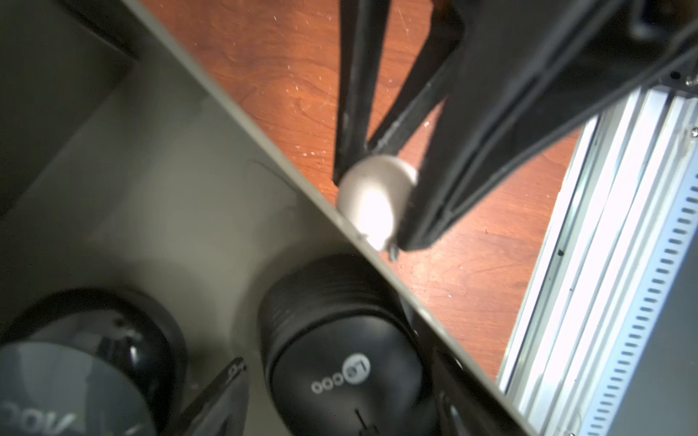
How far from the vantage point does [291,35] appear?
0.218 metres

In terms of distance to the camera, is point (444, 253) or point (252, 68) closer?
point (252, 68)

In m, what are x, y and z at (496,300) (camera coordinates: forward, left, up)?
(0.280, -0.174, -0.081)

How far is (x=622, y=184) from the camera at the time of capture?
0.260 metres

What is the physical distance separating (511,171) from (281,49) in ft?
0.747

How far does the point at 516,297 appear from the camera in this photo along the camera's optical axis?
0.280m

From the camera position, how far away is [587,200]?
266 mm

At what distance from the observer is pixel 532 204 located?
261mm

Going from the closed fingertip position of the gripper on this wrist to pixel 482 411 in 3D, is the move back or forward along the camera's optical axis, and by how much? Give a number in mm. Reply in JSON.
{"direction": "back", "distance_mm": 31}

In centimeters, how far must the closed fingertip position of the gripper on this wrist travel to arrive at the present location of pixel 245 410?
3.9

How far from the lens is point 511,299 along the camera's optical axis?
0.280m

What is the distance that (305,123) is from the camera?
232mm

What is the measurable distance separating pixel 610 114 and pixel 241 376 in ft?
1.274

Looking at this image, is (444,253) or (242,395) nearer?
(242,395)

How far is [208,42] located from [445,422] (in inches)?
11.65

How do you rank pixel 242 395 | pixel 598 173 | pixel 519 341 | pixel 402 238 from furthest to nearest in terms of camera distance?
pixel 519 341 > pixel 598 173 > pixel 242 395 > pixel 402 238

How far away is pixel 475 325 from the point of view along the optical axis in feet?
0.931

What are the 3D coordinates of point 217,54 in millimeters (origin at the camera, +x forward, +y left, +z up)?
(218, 112, 143)

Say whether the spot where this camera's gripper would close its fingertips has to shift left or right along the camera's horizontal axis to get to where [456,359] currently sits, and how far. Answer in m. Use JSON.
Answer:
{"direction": "right", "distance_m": 0.038}

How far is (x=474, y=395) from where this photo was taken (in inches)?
2.72

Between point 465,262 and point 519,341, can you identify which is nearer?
point 465,262

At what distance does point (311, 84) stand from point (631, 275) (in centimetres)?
40.1

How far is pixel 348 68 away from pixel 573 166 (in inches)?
12.80

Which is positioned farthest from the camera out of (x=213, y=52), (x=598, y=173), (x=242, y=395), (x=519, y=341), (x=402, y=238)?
(x=519, y=341)

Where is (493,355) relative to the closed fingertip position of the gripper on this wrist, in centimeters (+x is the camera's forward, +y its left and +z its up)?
(19.7, -17.9, -9.6)

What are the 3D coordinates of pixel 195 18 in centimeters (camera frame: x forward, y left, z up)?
(21.2, 12.8, 16.8)

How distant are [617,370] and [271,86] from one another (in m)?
0.502
